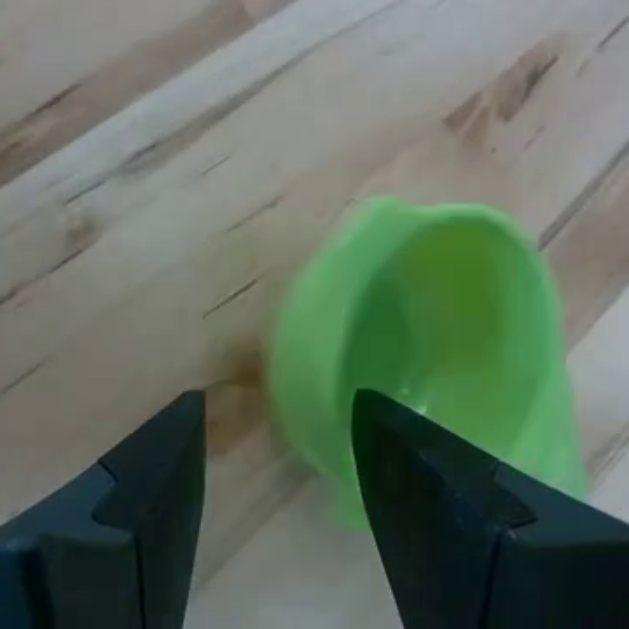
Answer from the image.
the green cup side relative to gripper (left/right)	right
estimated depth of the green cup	14.6 centimetres
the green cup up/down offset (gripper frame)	up: 0.5 centimetres
